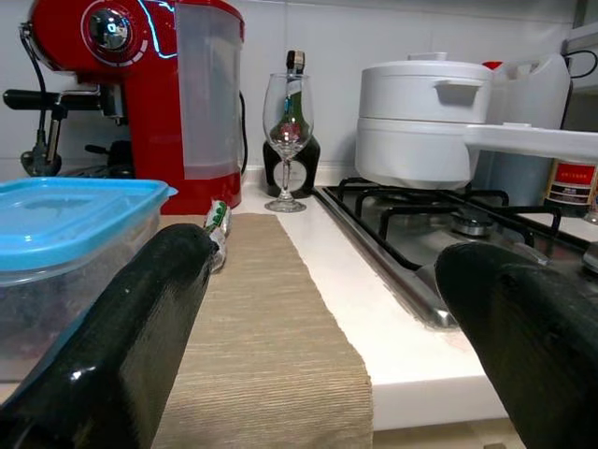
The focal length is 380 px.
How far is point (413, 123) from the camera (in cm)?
50.0
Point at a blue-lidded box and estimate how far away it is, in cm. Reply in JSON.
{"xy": [71, 231], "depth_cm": 19.0}
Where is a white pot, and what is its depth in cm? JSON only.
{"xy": [414, 154], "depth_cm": 50.6}
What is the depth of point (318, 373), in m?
0.210
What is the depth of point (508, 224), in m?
0.387
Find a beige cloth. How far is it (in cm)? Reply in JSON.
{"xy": [273, 376], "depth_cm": 20.6}
